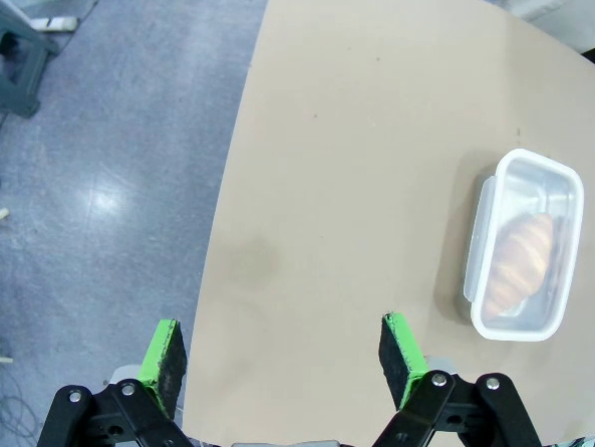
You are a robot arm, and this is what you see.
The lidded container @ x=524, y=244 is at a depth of 377 millimetres.
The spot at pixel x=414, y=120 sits 364 millimetres from the camera.
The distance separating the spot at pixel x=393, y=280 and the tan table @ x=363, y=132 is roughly 156 millimetres.
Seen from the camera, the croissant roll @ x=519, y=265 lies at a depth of 378 millimetres.
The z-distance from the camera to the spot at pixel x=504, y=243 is 375 millimetres.
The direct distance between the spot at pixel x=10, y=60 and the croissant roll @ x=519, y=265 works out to 1865 millimetres.
